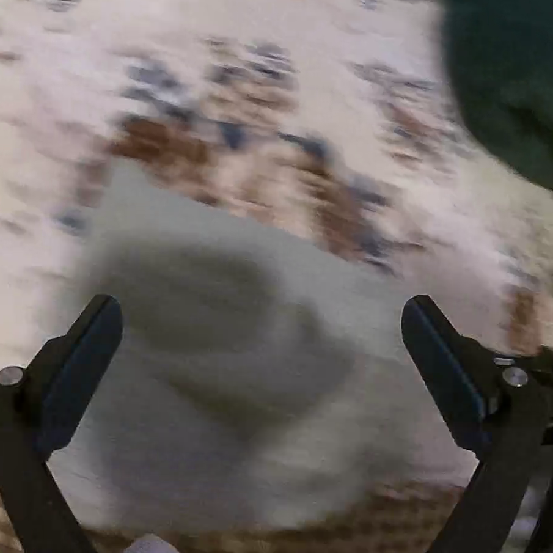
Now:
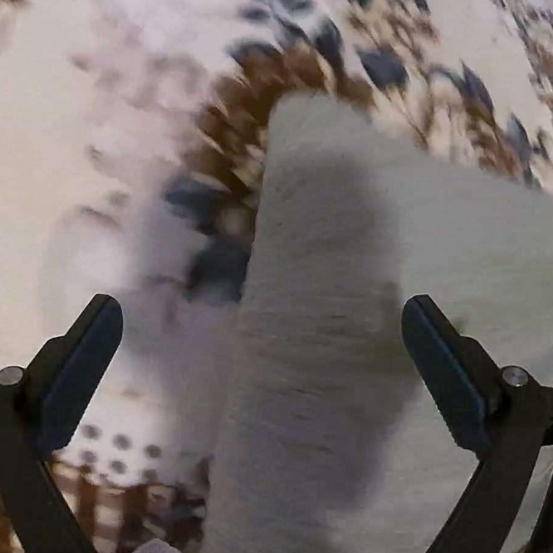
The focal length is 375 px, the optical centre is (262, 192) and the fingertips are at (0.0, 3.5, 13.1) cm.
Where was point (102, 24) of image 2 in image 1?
[30, 91]
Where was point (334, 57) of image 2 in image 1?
[194, 128]
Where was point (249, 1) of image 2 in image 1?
[135, 83]
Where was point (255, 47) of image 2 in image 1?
[133, 119]
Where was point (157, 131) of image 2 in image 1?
[57, 173]
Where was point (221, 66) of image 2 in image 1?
[107, 131]
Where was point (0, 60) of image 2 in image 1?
out of view
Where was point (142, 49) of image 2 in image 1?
[54, 113]
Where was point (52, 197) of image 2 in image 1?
out of view
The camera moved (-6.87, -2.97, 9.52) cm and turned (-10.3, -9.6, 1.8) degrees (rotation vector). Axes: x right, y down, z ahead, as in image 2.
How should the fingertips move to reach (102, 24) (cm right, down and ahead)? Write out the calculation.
Same point in image 1: (30, 91)
Lens distortion: too large to triangulate
Depth by eye ≈ 25.2 cm
Right of the camera ≈ -12.4 cm
Down from the camera ≈ -13.0 cm
From the fingertips = (right, down, depth) − fingertips = (-12.4, -13.0, 25.2) − (0.0, 3.5, 13.1) = (-12.4, -16.5, 12.1) cm
Between the fingers? no
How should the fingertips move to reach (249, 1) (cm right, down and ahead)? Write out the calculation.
Same point in image 1: (135, 83)
Lens distortion: too large to triangulate
Depth by eye ≈ 28.4 cm
Right of the camera ≈ -1.1 cm
Down from the camera ≈ -15.9 cm
From the fingertips = (right, down, depth) − fingertips = (-1.1, -15.9, 28.4) − (0.0, 3.5, 13.1) = (-1.1, -19.4, 15.3) cm
Between the fingers? no
